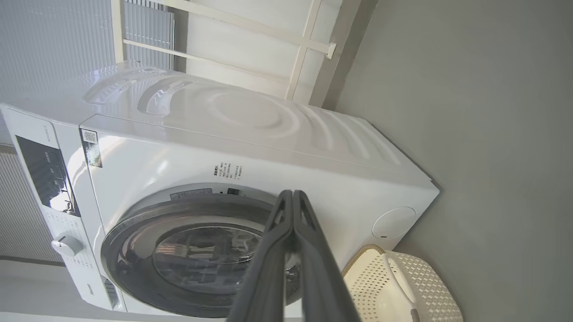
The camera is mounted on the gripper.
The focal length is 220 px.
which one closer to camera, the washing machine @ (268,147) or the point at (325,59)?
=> washing machine @ (268,147)
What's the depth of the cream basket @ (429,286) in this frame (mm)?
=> 378
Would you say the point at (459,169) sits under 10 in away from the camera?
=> No
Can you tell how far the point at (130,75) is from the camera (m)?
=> 0.515
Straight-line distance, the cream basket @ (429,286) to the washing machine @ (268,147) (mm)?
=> 379
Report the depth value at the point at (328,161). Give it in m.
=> 0.415
